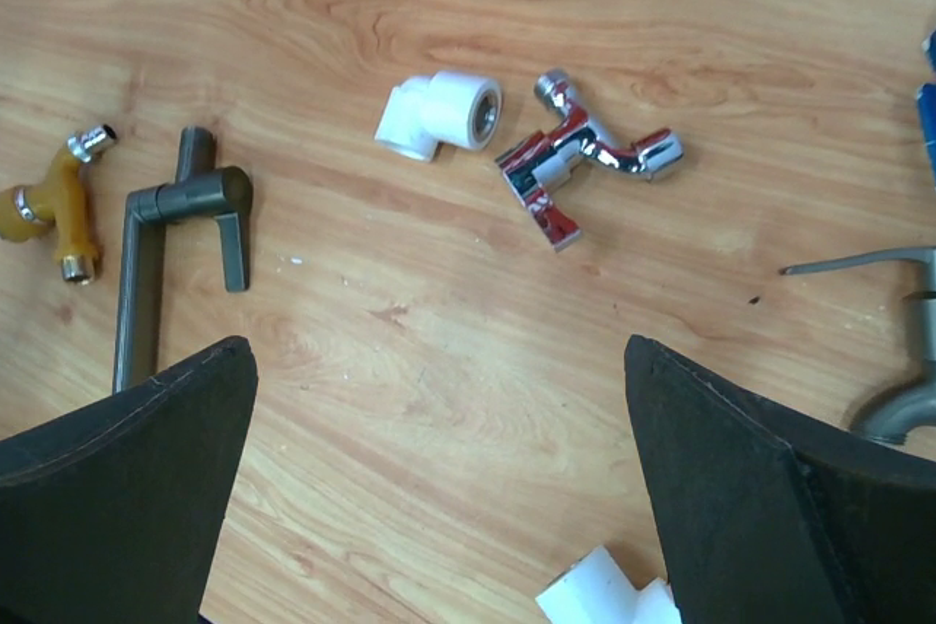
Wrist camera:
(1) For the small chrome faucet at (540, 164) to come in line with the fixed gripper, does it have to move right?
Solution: Nope.
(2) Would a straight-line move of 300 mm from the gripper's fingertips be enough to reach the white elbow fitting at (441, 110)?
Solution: Yep.
